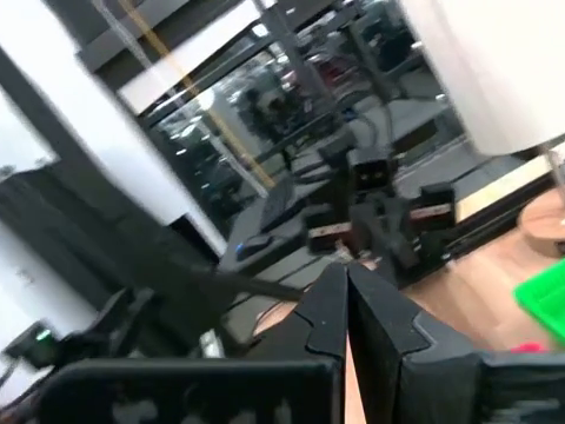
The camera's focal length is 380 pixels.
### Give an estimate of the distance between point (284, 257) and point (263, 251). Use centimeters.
6.0

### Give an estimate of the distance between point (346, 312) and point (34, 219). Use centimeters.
296.1

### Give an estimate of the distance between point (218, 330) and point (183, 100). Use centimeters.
318.1

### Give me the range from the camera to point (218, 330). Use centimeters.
68.3

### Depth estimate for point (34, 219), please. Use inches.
100.7

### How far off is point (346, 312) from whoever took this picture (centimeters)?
7.6

